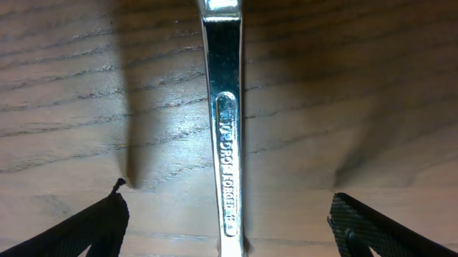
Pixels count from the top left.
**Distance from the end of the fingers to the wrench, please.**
0.074 metres

